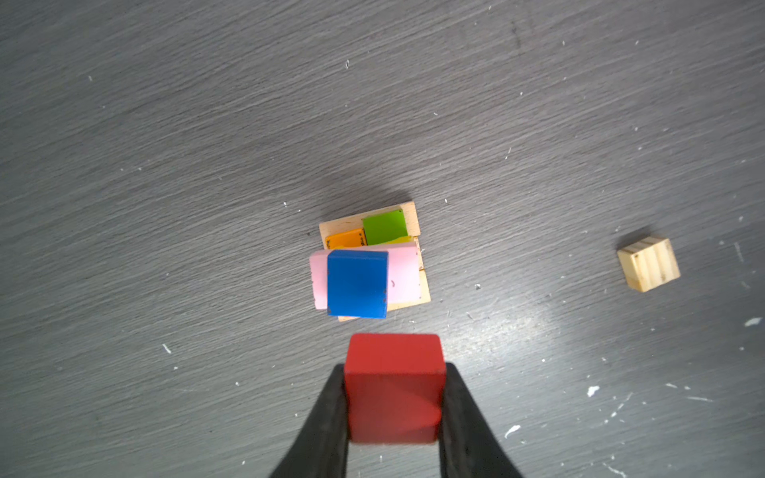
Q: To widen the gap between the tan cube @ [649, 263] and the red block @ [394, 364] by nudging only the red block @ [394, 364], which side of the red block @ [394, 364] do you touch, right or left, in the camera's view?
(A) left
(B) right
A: B
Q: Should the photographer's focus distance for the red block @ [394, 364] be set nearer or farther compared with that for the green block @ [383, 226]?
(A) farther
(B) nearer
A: B
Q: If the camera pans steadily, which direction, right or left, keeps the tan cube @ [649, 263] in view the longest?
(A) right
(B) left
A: A
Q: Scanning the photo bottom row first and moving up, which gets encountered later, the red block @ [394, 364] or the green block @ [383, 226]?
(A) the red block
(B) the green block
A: B
